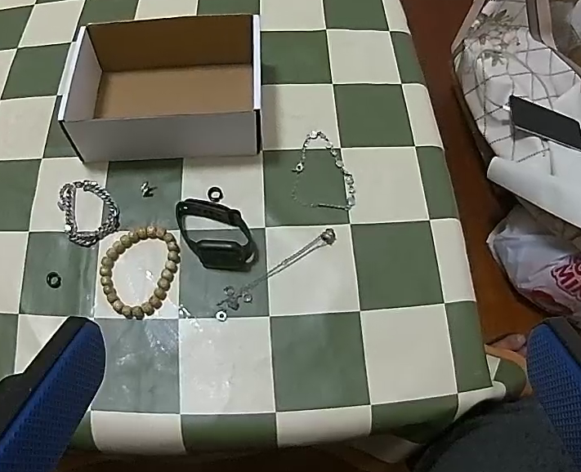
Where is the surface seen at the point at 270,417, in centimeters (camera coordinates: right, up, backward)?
(-1.7, -14.4, -38.0)

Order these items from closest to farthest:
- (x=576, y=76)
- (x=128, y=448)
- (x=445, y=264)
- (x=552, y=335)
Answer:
(x=552, y=335) → (x=128, y=448) → (x=445, y=264) → (x=576, y=76)

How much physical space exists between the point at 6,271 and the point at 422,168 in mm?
405

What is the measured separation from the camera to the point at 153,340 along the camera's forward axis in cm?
39.9

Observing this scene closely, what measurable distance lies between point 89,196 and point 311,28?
0.30 metres

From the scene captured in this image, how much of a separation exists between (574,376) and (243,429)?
1.076ft

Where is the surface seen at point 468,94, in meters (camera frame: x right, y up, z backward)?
(0.329, 0.257, -0.862)

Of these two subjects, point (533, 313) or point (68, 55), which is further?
point (533, 313)

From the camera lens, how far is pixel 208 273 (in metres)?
0.42

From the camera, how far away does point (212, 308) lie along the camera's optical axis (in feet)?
1.35

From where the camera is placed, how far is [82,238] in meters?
0.43

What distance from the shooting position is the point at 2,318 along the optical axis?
396mm

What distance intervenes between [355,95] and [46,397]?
1.520 feet

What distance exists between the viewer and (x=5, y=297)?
0.40m

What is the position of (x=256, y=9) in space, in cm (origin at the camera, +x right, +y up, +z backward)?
(-4.1, 26.2, -54.4)

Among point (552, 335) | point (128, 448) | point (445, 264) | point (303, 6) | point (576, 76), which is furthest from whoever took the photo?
point (576, 76)

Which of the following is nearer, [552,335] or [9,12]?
[552,335]

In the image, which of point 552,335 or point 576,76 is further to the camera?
point 576,76

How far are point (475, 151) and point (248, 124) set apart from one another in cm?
72.5

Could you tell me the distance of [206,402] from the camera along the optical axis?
1.254ft

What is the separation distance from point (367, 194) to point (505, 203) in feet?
2.03

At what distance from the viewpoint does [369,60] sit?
518 millimetres

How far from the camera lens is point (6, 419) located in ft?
0.24
